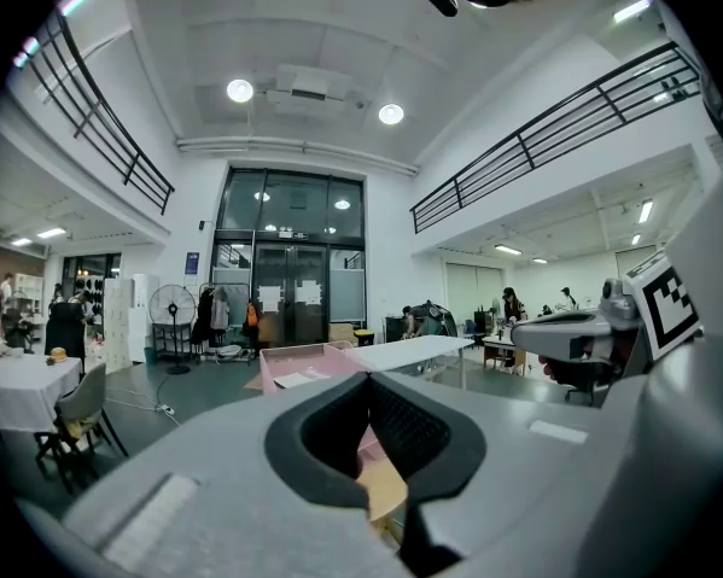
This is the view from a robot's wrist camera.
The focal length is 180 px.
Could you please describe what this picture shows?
A wide-angle view from a robot gripper shows a large, white-walled indoor space with upper-level railings, tall glass doors, tables, a standing fan, a clothes rack and a few people in the background.
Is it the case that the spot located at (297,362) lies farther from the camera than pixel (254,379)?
no
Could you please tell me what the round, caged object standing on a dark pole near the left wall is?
A standing fan
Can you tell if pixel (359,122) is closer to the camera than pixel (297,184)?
yes
